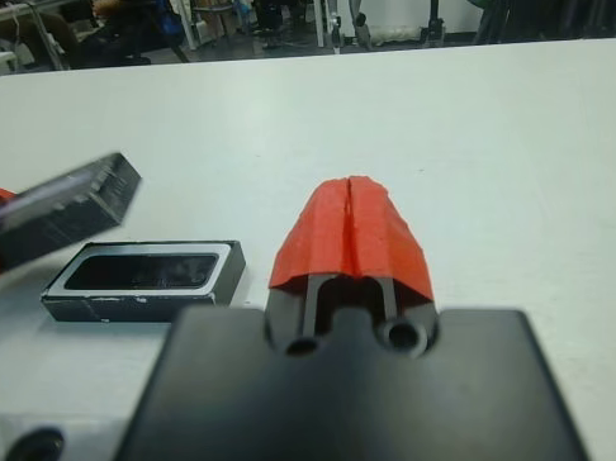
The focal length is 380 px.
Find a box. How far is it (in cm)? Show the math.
Position in the image: (146, 280)
Edges: (49, 283), (238, 280)
Size in the image = √((238 − 49)² + (283 − 280)²) = 189 px
True size ≈ 10.8 cm
Distance = focal length × true size ÷ size in the image = 380 × 10.8 ÷ 189 = 21.7 cm
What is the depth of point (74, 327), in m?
0.221
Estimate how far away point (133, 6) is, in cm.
238.0
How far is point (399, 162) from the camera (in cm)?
34.4
